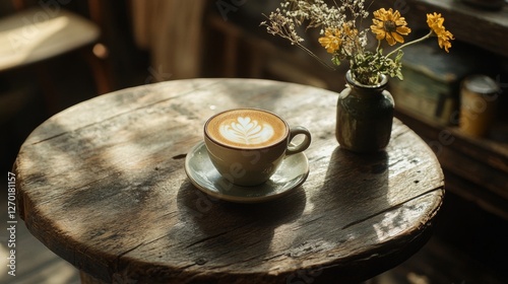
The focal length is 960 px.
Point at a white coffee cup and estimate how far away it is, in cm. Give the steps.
Pixel: (250, 144)
Opposite edges: (206, 146), (310, 141)
Size in the image = √((310 - 206)² + (146 - 141)²) = 104 px
Real size ≈ 12.5 cm
Depth = focal length · real size / size in the image = 960 · 12.5 / 104 = 115.4 cm
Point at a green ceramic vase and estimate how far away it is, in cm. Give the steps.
Pixel: (364, 116)
Opposite edges: (362, 152), (367, 85)
Size in the image = √((367 - 362)² + (152 - 85)²) = 67 px
Real size ≈ 8.6 cm
Depth = focal length · real size / size in the image = 960 · 8.6 / 67 = 123.2 cm
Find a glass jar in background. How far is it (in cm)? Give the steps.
Pixel: (478, 104)
Opposite edges: (474, 136), (481, 75)
Size in the image = √((481 - 474)² + (136 - 75)²) = 61 px
Real size ≈ 10.3 cm
Depth = focal length · real size / size in the image = 960 · 10.3 / 61 = 162.1 cm
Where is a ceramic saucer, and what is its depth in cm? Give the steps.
Pixel: (244, 194)
Opposite edges: (187, 174), (304, 181)
Size in the image = √((304 - 187)² + (181 - 174)²) = 117 px
Real size ≈ 14.4 cm
Depth = focal length · real size / size in the image = 960 · 14.4 / 117 = 118.2 cm
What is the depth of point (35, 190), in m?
1.168
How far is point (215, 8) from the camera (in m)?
2.081
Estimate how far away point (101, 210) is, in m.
1.138
